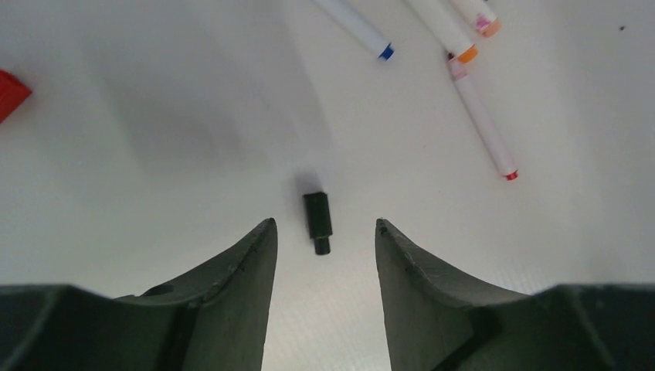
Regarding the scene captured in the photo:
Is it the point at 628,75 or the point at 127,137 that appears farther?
the point at 628,75

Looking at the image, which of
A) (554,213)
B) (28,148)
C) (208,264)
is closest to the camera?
(208,264)

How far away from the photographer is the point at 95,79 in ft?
0.521

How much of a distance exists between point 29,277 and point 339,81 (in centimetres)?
18.6

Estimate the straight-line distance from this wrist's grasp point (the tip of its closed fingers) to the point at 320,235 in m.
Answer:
0.032

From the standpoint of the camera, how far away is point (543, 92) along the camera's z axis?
8.25 inches

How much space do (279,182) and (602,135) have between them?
0.219 m

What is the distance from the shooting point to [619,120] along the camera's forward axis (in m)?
0.224

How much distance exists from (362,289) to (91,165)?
16.0cm

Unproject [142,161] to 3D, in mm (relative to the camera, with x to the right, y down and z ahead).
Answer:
(-95, -13, 167)

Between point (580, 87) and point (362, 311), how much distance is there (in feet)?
0.663

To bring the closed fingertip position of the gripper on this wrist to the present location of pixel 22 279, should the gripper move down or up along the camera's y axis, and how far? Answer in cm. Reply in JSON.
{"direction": "down", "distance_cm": 2.8}

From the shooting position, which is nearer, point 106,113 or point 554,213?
point 106,113

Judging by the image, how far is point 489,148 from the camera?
20.5 cm

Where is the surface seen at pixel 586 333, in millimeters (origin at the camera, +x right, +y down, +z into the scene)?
(25, 14, 31)

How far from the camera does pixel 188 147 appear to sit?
0.171m

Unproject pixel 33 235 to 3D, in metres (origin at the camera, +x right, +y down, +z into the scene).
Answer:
(-0.145, 0.024, 0.161)

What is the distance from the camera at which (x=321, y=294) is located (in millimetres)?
194

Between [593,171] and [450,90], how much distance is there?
0.121 meters

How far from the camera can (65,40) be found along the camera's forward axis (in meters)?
0.155

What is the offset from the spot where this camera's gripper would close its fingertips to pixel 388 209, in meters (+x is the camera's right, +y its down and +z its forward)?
(0.036, -0.004, 0.047)

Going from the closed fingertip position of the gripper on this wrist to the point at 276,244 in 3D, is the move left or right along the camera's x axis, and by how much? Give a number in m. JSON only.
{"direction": "left", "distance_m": 0.020}

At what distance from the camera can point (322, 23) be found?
17.7 centimetres

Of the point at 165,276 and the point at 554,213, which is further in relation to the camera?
the point at 554,213

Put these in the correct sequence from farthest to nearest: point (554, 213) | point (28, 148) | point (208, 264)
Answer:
point (554, 213)
point (28, 148)
point (208, 264)

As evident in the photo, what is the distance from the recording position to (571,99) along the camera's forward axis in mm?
215

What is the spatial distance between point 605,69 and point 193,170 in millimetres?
266
